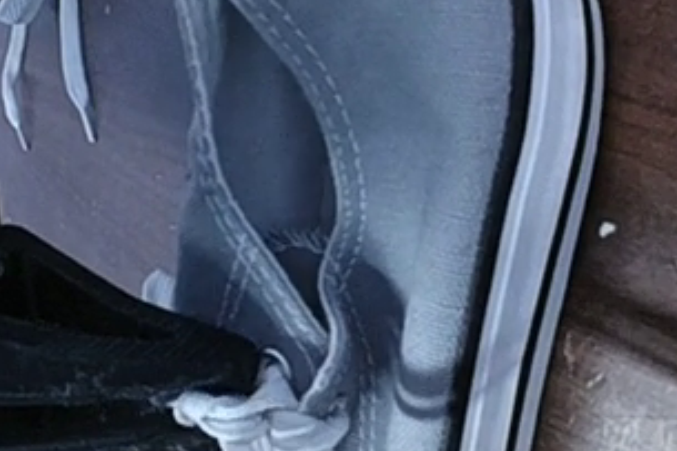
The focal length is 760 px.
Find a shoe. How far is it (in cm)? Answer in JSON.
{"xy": [391, 25], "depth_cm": 12.2}
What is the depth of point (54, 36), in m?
0.433
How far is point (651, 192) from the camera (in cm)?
12.5
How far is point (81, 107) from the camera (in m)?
0.365
